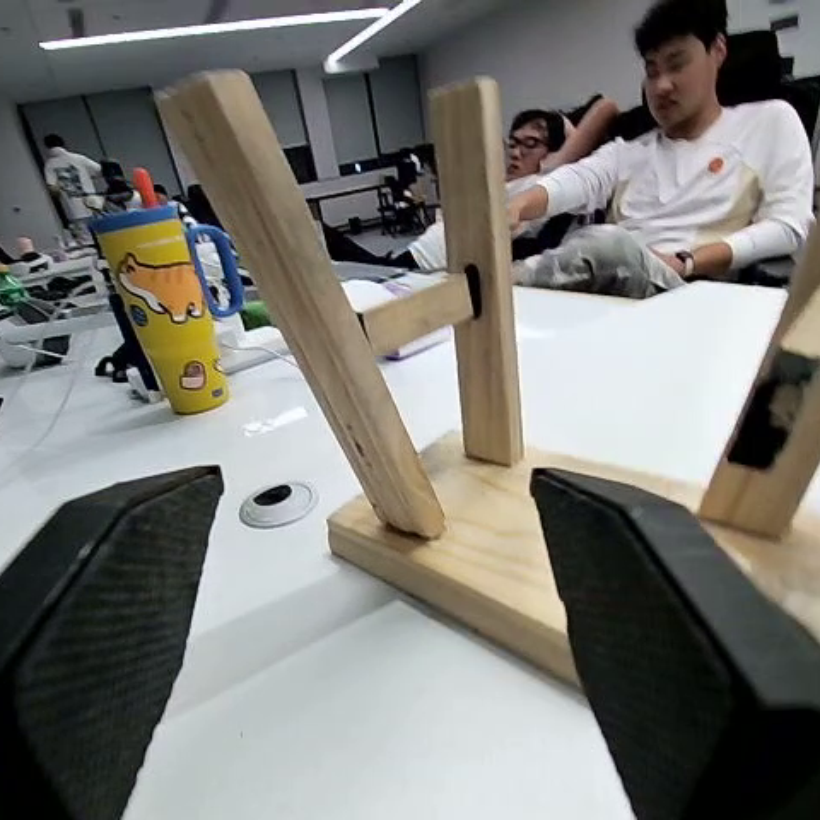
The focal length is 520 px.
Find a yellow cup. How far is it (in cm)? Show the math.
Location: (171, 306)
Opposite edges: (150, 209), (227, 399)
Apparent size = √((227 − 150)² + (399 − 209)²) = 205 px
Physical size ≈ 20.7 cm
Depth = focal length × physical size / apparent size = 520 × 20.7 / 205 = 52.5 cm
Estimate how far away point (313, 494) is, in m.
0.38
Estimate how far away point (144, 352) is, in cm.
59.3
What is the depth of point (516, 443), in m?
0.33
